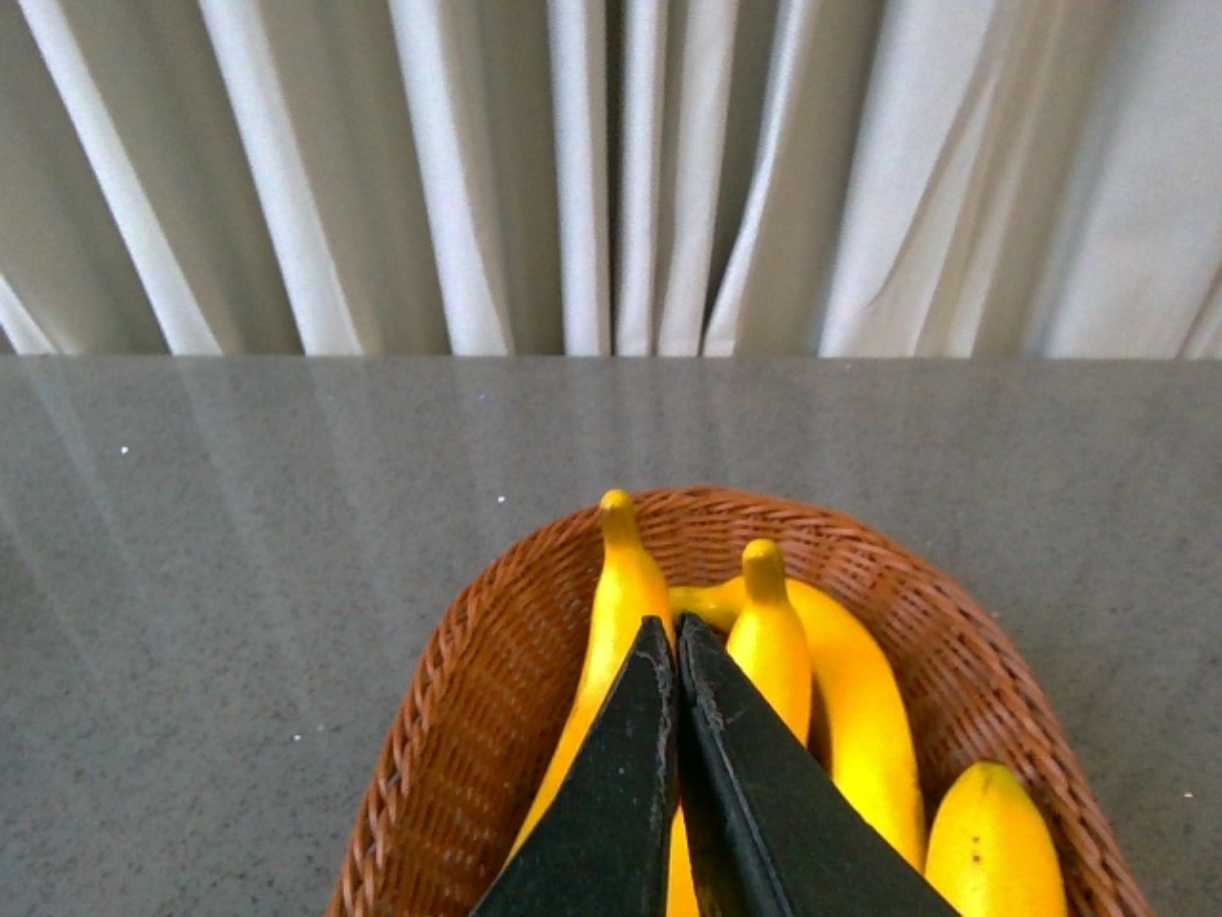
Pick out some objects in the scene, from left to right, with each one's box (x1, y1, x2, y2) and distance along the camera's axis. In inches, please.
- white curtain: [0, 0, 1222, 357], 21.1 in
- brown wicker basket: [327, 487, 1151, 917], 12.4 in
- yellow banana: [510, 489, 674, 858], 12.1 in
- yellow banana: [670, 577, 926, 869], 11.4 in
- yellow banana: [726, 539, 811, 745], 10.8 in
- yellow banana: [924, 760, 1067, 917], 8.9 in

